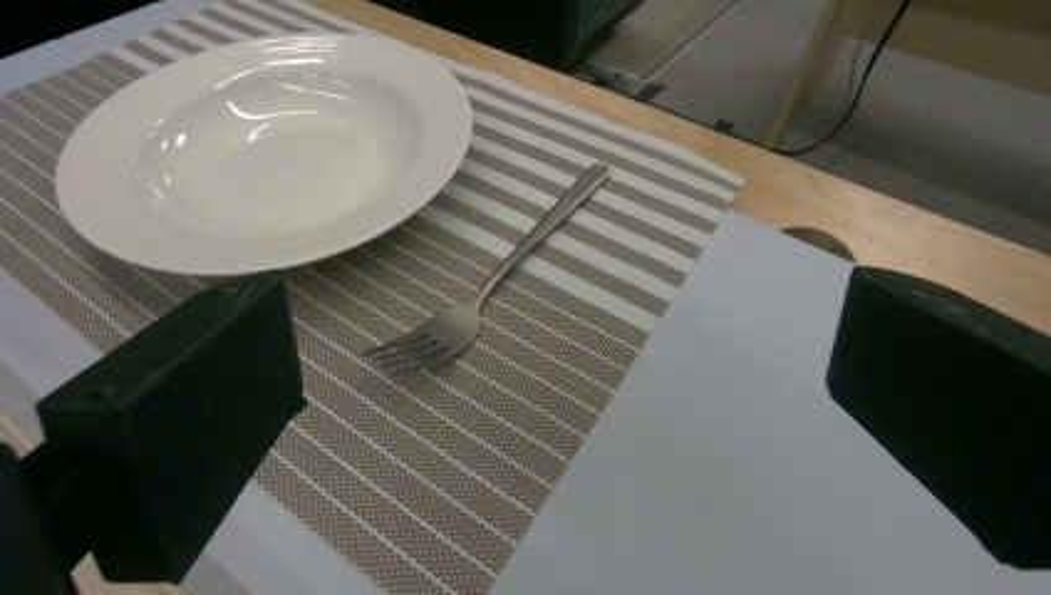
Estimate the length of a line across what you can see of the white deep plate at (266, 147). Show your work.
Physical span ≈ 20.8 cm
Opposite edges: (55, 193), (472, 117)
Span in the image = √((472 − 55)² + (193 − 117)²) = 424 px
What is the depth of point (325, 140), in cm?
33.3
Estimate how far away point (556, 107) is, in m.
0.376
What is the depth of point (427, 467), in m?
0.215
